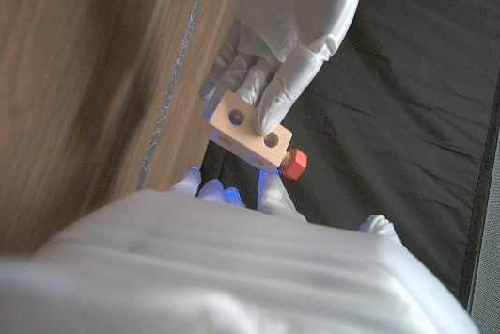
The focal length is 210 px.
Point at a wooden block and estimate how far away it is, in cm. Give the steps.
Position in the image: (260, 150)
Opposite edges: (214, 112), (284, 154)
Apparent size = √((284 - 214)² + (154 - 112)²) = 82 px
True size ≈ 5.7 cm
Depth = focal length × true size / apparent size = 210 × 5.7 / 82 = 14.6 cm
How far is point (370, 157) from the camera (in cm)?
60.7
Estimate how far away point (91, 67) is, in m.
0.18
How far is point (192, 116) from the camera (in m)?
0.41
